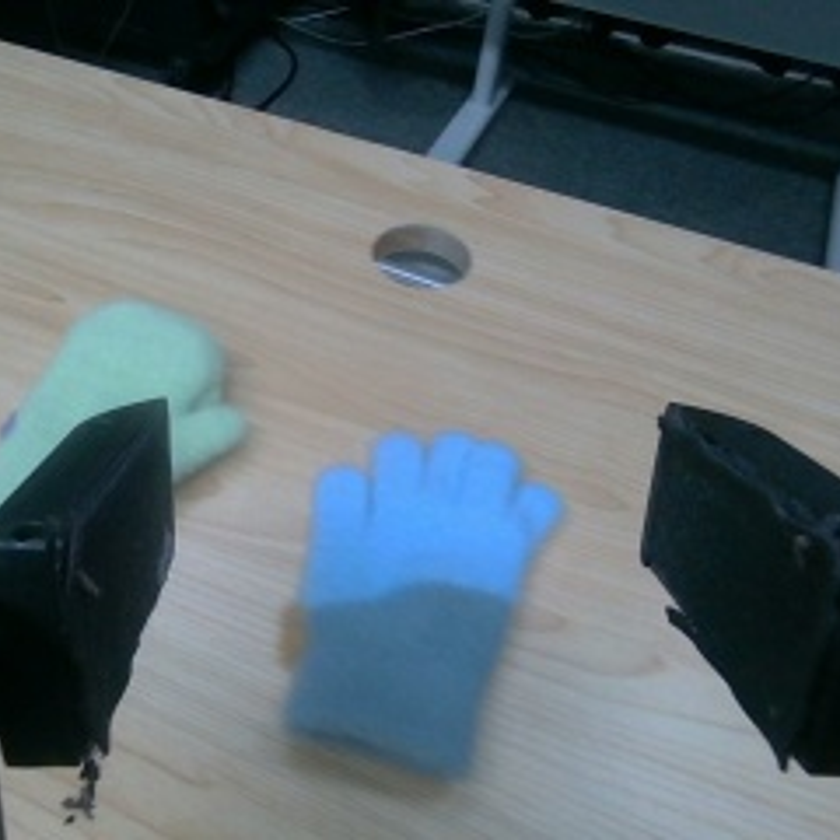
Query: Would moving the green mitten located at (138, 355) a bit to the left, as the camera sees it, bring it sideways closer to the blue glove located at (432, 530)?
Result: no
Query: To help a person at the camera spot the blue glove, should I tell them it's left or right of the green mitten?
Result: right
